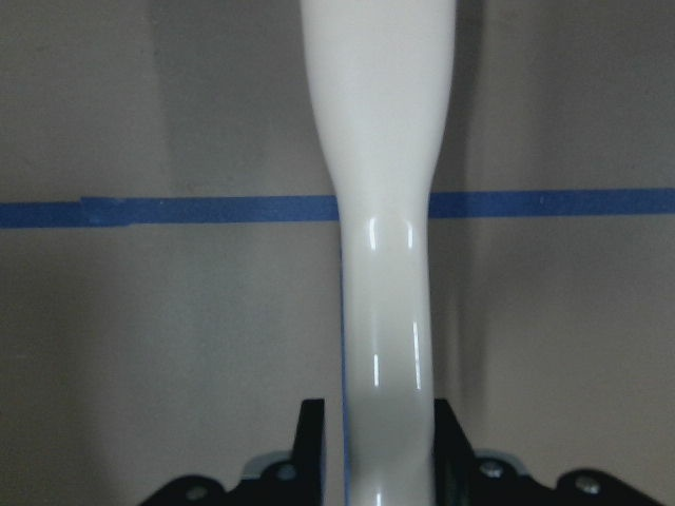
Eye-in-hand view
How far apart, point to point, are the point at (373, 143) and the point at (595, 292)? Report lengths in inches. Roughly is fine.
Estimated: 5 in.
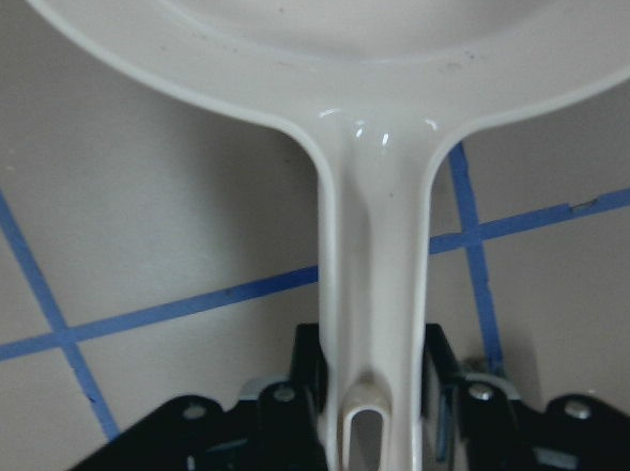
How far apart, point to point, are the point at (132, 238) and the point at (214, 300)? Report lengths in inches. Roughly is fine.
Estimated: 2 in.
